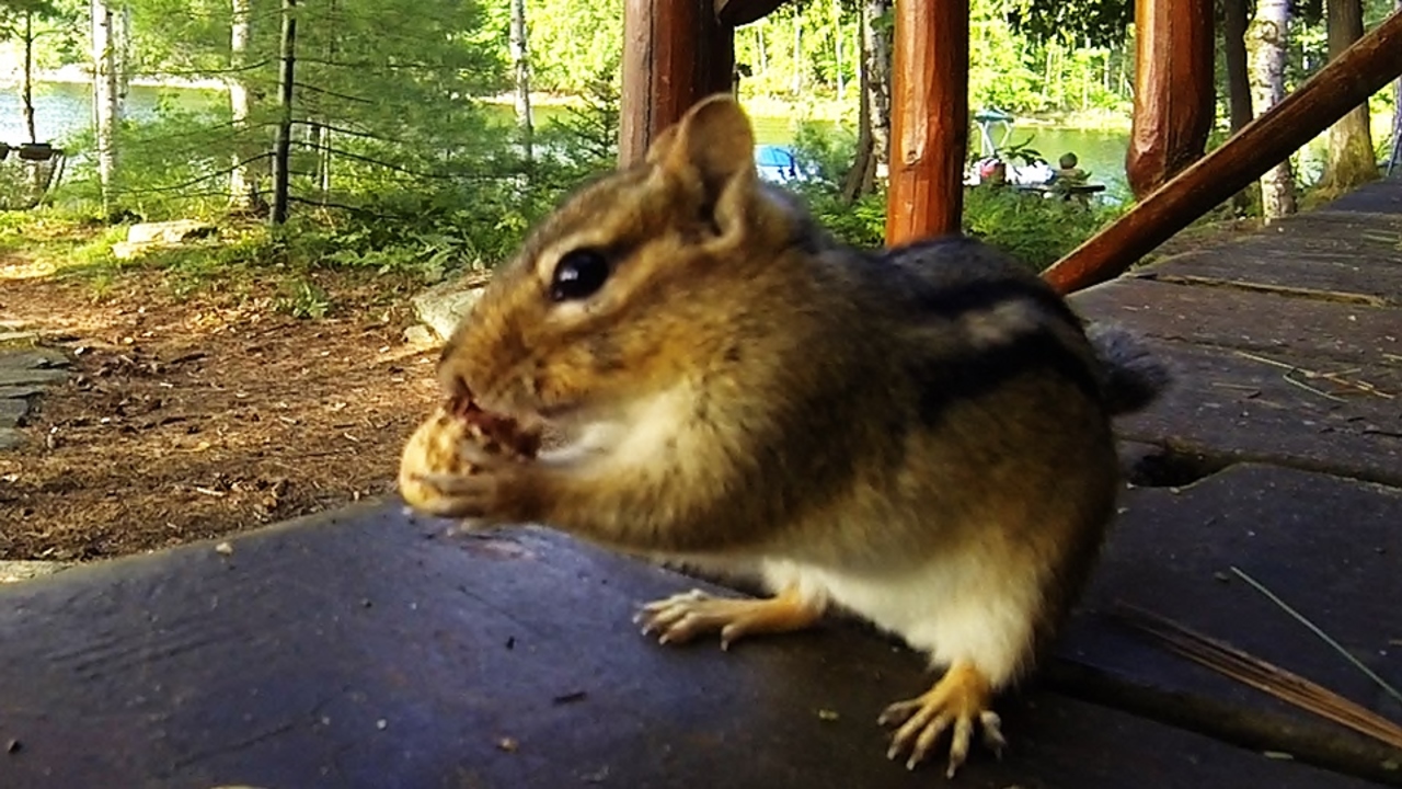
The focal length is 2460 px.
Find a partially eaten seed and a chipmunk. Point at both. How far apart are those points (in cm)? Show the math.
Partially eaten seed: pixel (450, 445), depth ≈ 38.5 cm
Chipmunk: pixel (804, 415), depth ≈ 38.0 cm
Gap across the image ≈ 5.5 cm
Depth gap = 38.5 − 38.0 = 0.5 cm
Distance = √(gap across the image² + depth gap²) = √(5.5² + 0.5²) = 5.5 cm
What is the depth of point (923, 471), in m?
0.377
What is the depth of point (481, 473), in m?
0.375
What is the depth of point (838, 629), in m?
0.389
